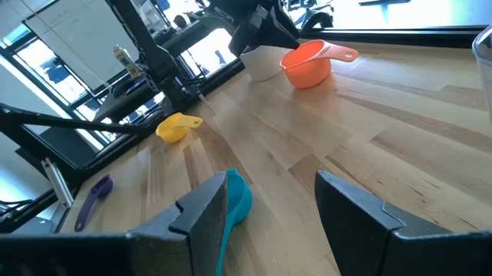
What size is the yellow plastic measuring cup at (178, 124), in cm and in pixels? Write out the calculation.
Actual span ≈ 8.6 cm
Edge pixels: (160, 137), (191, 116)
Span in the image = sqrt((191 - 160)^2 + (137 - 116)^2) = 37 px
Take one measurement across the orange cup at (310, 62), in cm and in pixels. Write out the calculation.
Actual span ≈ 9.8 cm
Edge pixels: (287, 78), (337, 45)
Span in the image = sqrt((337 - 287)^2 + (78 - 45)^2) = 60 px
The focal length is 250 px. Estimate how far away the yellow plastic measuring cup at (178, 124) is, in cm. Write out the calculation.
Distance = focal length * actual span / span in the image = 250 * 8.6 / 37 = 58.1 cm
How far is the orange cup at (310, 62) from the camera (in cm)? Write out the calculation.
Distance = focal length * actual span / span in the image = 250 * 9.8 / 60 = 40.8 cm
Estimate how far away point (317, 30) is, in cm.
62.7
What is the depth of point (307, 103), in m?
0.412
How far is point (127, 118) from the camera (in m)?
1.069
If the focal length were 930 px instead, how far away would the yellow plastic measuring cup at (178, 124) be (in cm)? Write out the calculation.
Distance = focal length * actual span / span in the image = 930 * 8.6 / 37 = 216.2 cm
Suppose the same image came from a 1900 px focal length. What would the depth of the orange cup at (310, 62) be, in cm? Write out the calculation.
Distance = focal length * actual span / span in the image = 1900 * 9.8 / 60 = 310.3 cm
